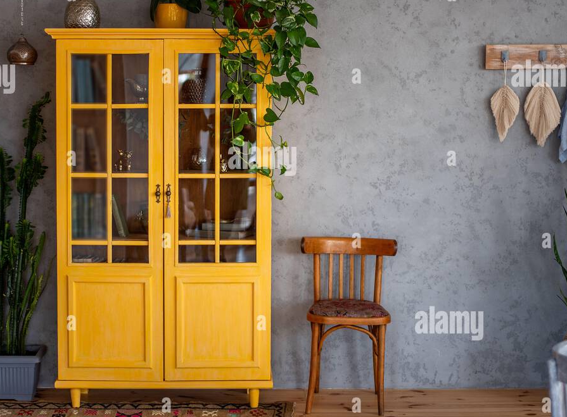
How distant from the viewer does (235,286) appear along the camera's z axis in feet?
11.5

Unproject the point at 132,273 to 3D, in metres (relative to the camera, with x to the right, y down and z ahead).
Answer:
(-0.73, 0.32, 3.49)

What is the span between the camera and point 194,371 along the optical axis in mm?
3532

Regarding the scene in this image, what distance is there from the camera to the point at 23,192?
3.71m

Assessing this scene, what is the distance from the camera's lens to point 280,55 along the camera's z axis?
3.38m

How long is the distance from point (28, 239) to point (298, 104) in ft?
5.22

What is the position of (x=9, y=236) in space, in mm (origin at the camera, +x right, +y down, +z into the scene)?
(-1441, 147, 3768)

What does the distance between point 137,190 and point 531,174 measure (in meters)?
2.09

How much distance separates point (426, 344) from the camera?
3.95 meters

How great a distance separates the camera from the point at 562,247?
3960mm

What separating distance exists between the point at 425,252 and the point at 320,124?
2.92 ft

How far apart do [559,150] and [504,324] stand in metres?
0.97

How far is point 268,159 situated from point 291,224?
50cm

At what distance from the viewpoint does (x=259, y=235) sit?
350 cm

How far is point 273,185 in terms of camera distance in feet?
12.6

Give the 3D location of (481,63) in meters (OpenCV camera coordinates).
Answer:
(1.05, -0.77, 3.85)

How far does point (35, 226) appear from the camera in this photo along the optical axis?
3844 mm

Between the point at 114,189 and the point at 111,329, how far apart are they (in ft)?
2.24
